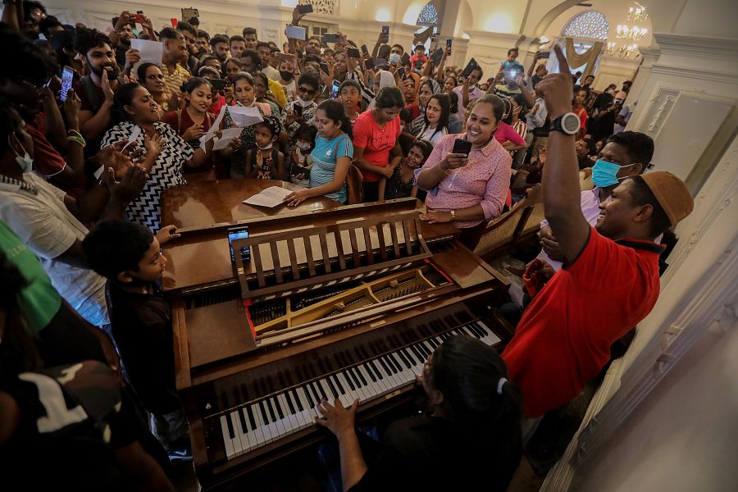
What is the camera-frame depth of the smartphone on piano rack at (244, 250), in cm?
224.2
